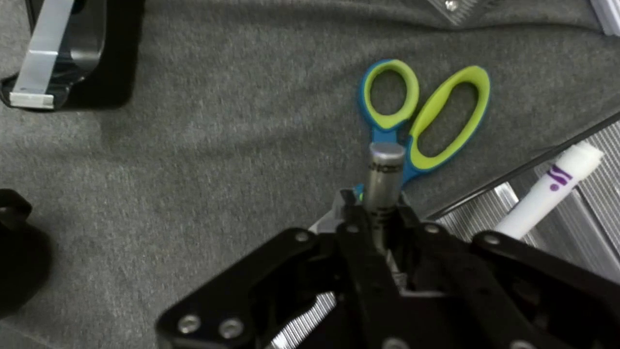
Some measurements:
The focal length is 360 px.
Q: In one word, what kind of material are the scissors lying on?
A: Cloth
Q: How far is the grey marker at pixel (385, 175) to the point at (221, 257)? Reply in plain English.
A: A straight line from the grey marker at pixel (385, 175) to the point at (221, 257) would be 16.1 centimetres long.
Q: Tell me how far into the scene the grey marker at pixel (385, 175) sits, measured from the camera. Reply in plain English.
A: Measured from the camera, the grey marker at pixel (385, 175) is 14.6 centimetres away.
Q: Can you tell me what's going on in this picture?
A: A black gripper holds a silvery cylinder over a grey cloth, with scissors, a tape dispenser and a white cylindrical item with purple print around it.
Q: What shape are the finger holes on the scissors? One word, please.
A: Oval
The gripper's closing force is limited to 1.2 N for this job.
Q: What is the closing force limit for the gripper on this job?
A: The closing force limit is 1.2 N.
